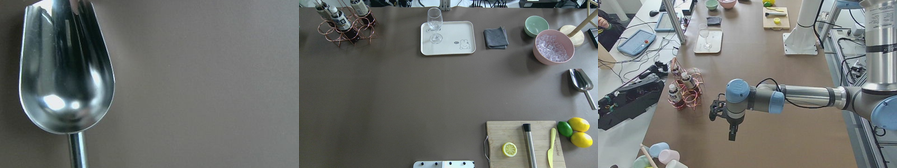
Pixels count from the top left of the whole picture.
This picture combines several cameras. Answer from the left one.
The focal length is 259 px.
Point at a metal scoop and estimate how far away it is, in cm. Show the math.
Pixel: (66, 65)
Edge pixels: (20, 101), (110, 105)
Size in the image = sqrt((110 - 20)^2 + (105 - 101)^2) = 90 px
Actual size: about 9.0 cm
Depth = focal length * actual size / size in the image = 259 * 9.0 / 90 = 25.9 cm
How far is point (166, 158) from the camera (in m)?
0.33
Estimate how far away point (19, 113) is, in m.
0.31
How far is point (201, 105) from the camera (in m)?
0.32
